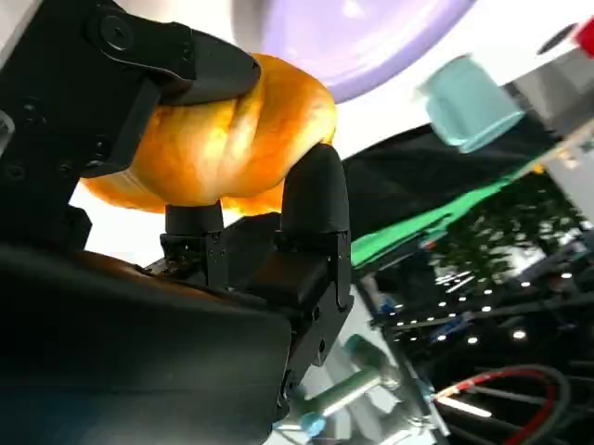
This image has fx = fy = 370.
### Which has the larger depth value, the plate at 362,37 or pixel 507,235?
pixel 507,235

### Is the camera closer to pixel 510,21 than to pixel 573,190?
yes

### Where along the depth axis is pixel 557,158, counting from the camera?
231 cm

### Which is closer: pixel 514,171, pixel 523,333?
pixel 514,171

